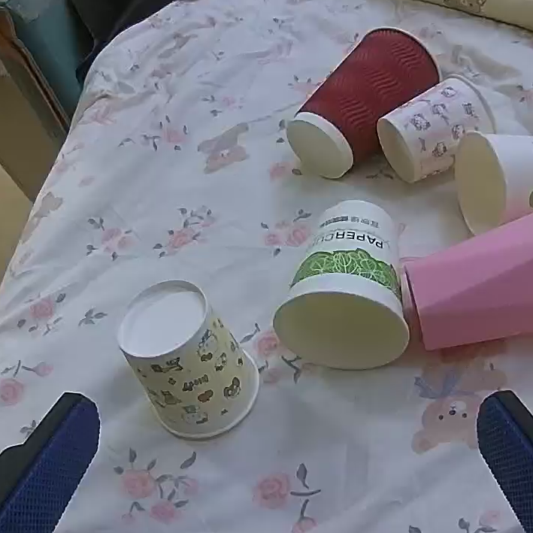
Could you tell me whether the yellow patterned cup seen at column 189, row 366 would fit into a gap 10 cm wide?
yes
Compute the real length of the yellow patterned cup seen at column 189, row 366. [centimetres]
about 9.4 cm
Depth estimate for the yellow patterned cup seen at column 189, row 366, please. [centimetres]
about 22.3 cm
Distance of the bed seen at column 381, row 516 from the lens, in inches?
about 7.8 in
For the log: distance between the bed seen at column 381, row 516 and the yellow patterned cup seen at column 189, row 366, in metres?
about 0.121 m
